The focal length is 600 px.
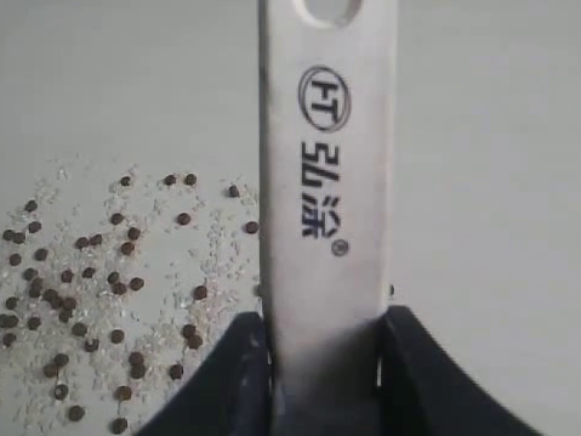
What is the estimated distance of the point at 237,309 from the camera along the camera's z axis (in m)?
0.346

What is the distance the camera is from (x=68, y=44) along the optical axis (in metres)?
0.525

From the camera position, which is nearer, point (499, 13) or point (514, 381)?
point (514, 381)

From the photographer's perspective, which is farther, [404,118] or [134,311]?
[404,118]

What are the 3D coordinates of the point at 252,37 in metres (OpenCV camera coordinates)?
(-0.031, -0.147, 0.483)

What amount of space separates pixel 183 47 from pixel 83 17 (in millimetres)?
119

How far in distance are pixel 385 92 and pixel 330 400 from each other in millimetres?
56

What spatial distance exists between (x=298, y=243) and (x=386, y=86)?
0.032 m

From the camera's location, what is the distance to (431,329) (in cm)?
31.5

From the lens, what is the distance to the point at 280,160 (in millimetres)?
105

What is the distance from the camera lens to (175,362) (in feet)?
1.103

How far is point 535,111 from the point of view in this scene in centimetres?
38.0

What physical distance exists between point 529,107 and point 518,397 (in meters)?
0.190

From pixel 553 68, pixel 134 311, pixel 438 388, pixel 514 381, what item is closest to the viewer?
pixel 438 388

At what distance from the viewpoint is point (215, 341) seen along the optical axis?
13.29 inches

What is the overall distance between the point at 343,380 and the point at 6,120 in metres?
0.453

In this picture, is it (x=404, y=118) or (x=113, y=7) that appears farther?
(x=113, y=7)

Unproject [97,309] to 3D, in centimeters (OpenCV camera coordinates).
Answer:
(-11.5, 5.4, 36.6)

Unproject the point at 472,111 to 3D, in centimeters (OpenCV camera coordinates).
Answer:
(12.1, -7.1, 39.1)

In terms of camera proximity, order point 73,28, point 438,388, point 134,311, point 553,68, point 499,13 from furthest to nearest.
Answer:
point 73,28, point 499,13, point 553,68, point 134,311, point 438,388

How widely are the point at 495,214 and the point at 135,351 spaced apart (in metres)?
0.220

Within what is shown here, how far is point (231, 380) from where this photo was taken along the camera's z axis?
9.1 cm

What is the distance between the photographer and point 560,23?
16.50 inches
